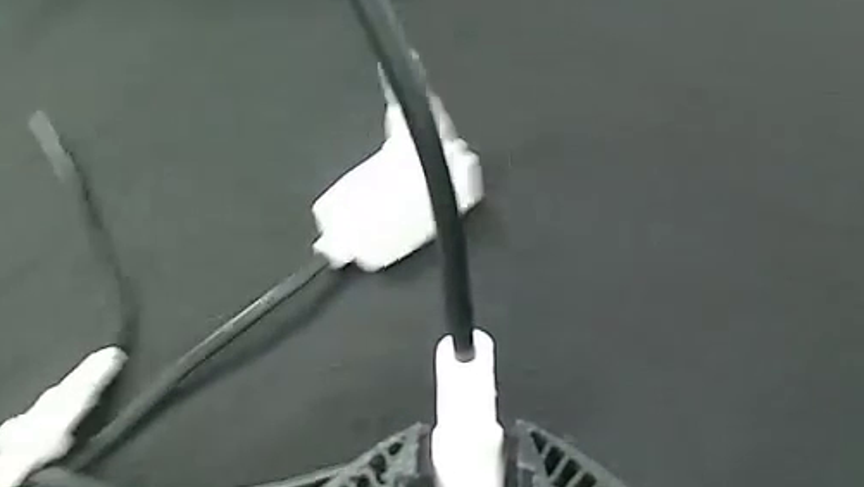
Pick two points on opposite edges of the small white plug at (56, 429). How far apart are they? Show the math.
True size ≈ 1.6 cm
Opposite edges: (35, 401), (69, 445)
Size in pixels = √((69 - 35)² + (445 - 401)²) = 56 px
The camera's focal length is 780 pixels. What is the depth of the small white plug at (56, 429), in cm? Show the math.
Distance = focal length · true size / size in pixels = 780 · 1.6 / 56 = 22.3 cm
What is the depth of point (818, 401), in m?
0.22
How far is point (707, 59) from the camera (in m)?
0.32
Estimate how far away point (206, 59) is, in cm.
33.9
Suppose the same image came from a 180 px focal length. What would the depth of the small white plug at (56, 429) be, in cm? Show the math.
Distance = focal length · true size / size in pixels = 180 · 1.6 / 56 = 5.1 cm
